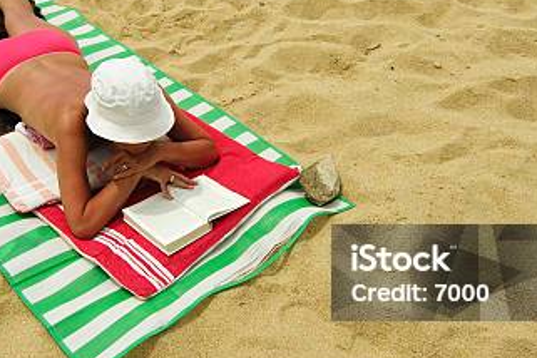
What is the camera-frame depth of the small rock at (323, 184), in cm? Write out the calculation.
Edge pixels: (312, 161), (331, 202)
True size across the view ≈ 18.8 cm
Size in pixels = √((331 - 312)² + (202 - 161)²) = 45 px
Focal length ≈ 750 px
Depth = focal length · true size / size in pixels = 750 · 18.8 / 45 = 313.3 cm
